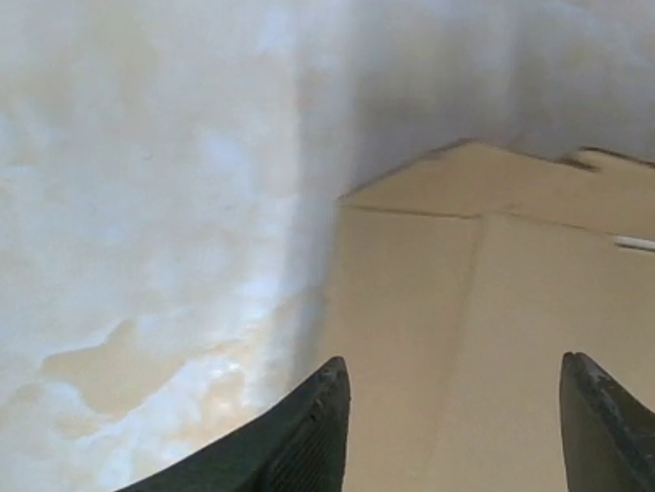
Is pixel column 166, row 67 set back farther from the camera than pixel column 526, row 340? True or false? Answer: false
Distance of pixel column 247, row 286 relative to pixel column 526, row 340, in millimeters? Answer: 110mm
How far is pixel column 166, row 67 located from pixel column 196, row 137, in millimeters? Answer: 22mm
